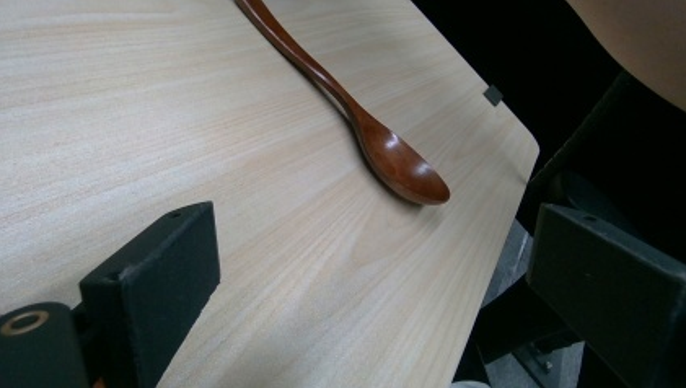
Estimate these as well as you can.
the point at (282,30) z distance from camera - 0.222 m
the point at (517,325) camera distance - 0.395 m
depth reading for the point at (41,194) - 0.109 m
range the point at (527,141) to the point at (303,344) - 0.371 m
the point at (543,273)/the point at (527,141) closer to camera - The point at (543,273)
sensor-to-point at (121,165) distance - 0.127 m
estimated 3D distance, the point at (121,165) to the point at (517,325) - 0.416 m
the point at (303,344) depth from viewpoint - 0.130 m
